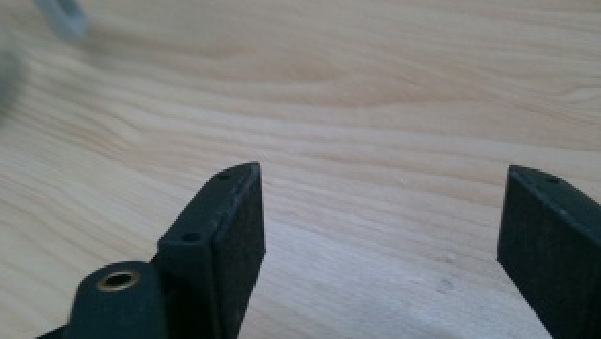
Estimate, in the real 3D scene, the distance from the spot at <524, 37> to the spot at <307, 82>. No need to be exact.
Close to 4 inches.
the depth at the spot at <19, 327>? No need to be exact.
Around 6 inches.
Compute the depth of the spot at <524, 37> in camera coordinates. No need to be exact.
Somewhere near 8 inches.
